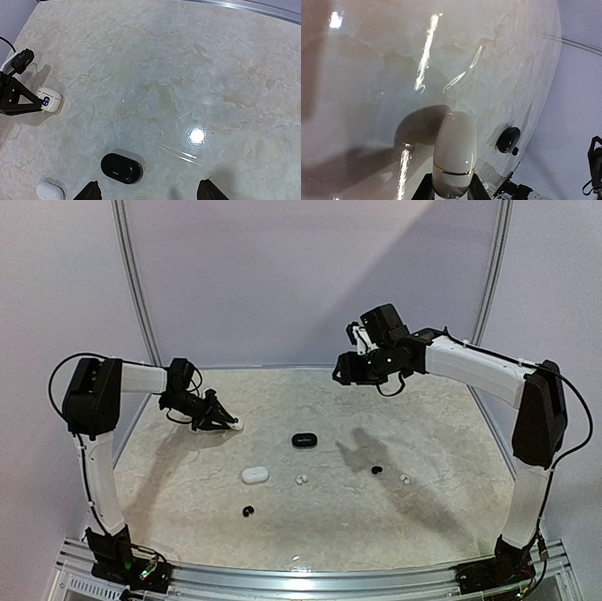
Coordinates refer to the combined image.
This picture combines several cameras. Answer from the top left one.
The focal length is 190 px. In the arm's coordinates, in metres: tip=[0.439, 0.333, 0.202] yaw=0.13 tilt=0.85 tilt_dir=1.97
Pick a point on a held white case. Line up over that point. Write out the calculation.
Held white case: pixel (49, 100)
Where the gripper would land: (187, 172)
Error right in the picture ≈ -0.257 m
Error up in the picture ≈ 0.135 m
Picture right, in the arm's axes = (cos(yaw), sin(yaw)) = (cos(0.13), sin(0.13)) = (0.992, 0.130)
Picture up, in the arm's axes = (-sin(yaw), cos(yaw)) = (-0.130, 0.992)
Move = error right × picture right + error up × picture up = -0.257 × (0.992, 0.130) + 0.135 × (-0.130, 0.992) = (-0.272, 0.101) m
Goal = tip + move = (0.439, 0.333) + (-0.272, 0.101) = (0.167, 0.434) m
Distance to move = √((-0.272)² + 0.101²) = 0.290 m
Lined up before moving (within 0.02 m)? 0.290 ≥ 0.02, so no
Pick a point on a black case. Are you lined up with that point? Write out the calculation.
Black case: pixel (122, 167)
Where the gripper would land: (187, 172)
Error right in the picture ≈ -0.094 m
Error up in the picture ≈ 0.010 m
Picture right, in the arm's axes = (cos(yaw), sin(yaw)) = (cos(0.13), sin(0.13)) = (0.992, 0.130)
Picture up, in the arm's axes = (-sin(yaw), cos(yaw)) = (-0.130, 0.992)
Move = error right × picture right + error up × picture up = -0.094 × (0.992, 0.130) + 0.010 × (-0.130, 0.992) = (-0.095, -0.002) m
Goal = tip + move = (0.439, 0.333) + (-0.095, -0.002) = (0.344, 0.331) m
Distance to move = √((-0.095)² + (-0.002)²) = 0.095 m
Lined up (within 0.02 m)? 0.095 ≥ 0.02, so no
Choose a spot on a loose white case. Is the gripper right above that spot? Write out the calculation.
Loose white case: pixel (49, 192)
Where the gripper would land: (187, 172)
Error right in the picture ≈ -0.245 m
Error up in the picture ≈ -0.048 m
Picture right, in the arm's axes = (cos(yaw), sin(yaw)) = (cos(0.13), sin(0.13)) = (0.992, 0.130)
Picture up, in the arm's axes = (-sin(yaw), cos(yaw)) = (-0.130, 0.992)
Move = error right × picture right + error up × picture up = -0.245 × (0.992, 0.130) + (-0.048) × (-0.130, 0.992) = (-0.237, -0.079) m
Goal = tip + move = (0.439, 0.333) + (-0.237, -0.079) = (0.202, 0.254) m
Distance to move = √((-0.237)² + (-0.079)²) = 0.250 m
Lined up (within 0.02 m)? 0.250 ≥ 0.02, so no
